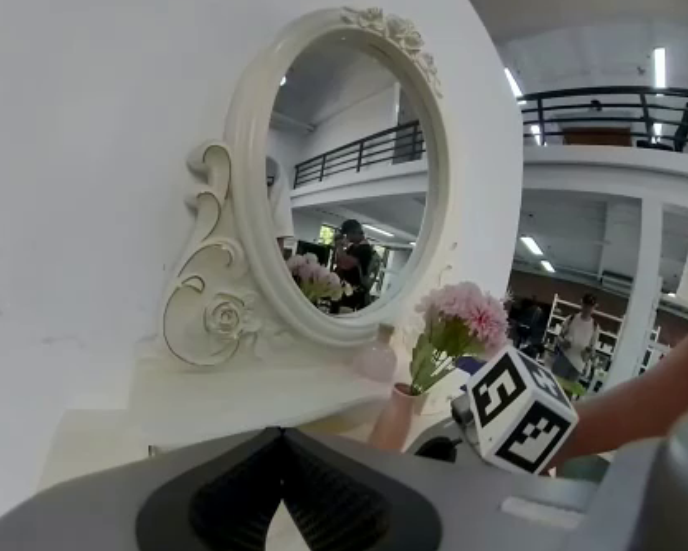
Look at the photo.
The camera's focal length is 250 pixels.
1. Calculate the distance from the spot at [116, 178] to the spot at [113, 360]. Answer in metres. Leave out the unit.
0.259
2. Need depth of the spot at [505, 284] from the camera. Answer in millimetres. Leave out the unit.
1116
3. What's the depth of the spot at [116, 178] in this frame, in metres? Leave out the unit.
0.227
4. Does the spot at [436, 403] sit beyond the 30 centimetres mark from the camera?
yes
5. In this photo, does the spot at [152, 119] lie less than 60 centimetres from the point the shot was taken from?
yes
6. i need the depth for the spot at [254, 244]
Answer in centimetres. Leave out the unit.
32.6
